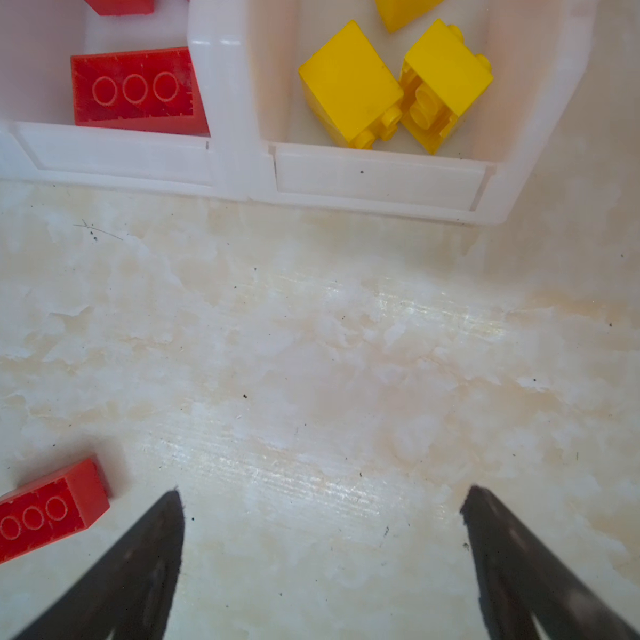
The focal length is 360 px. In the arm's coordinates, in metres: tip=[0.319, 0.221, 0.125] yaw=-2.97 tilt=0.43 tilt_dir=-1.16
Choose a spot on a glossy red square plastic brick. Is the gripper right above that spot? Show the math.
Glossy red square plastic brick: at (54, 508)
Spot straight below the gripper: (340, 389)
Offset right in the picture: about -0.162 m
Offset up in the picture: about -0.063 m
Picture right, in the arm's axes = (cos(yaw), sin(yaw)) = (cos(-2.97), sin(-2.97)) = (-0.985, -0.171)
Picture up, in the arm's axes = (-sin(yaw), cos(yaw)) = (0.171, -0.985)
Move = offset right * picture right + offset up * picture up = -0.162 * (-0.985, -0.171) + (-0.063) * (0.171, -0.985) = (0.149, 0.090) m
Target = tip + move = (0.319, 0.221) + (0.149, 0.090) = (0.468, 0.311) m
Length of the move = sqrt(0.149^2 + 0.090^2) = 0.174 m
Lined up (within 0.02 m)? 0.174 >= 0.02, so no
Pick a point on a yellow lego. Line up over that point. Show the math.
Yellow lego: at (445, 76)
Spot straight below the gripper: (340, 389)
Offset right in the picture: about 0.043 m
Offset up in the picture: about 0.133 m
Picture right, in the arm's axes = (cos(yaw), sin(yaw)) = (cos(-2.97), sin(-2.97)) = (-0.985, -0.171)
Picture up, in the arm's axes = (-sin(yaw), cos(yaw)) = (0.171, -0.985)
Move = offset right * picture right + offset up * picture up = 0.043 * (-0.985, -0.171) + 0.133 * (0.171, -0.985) = (-0.020, -0.138) m
Target = tip + move = (0.319, 0.221) + (-0.020, -0.138) = (0.299, 0.083) m
Length of the move = sqrt((-0.020)^2 + (-0.138)^2) = 0.139 m
Lined up already (within 0.02 m)? 0.139 >= 0.02, so no
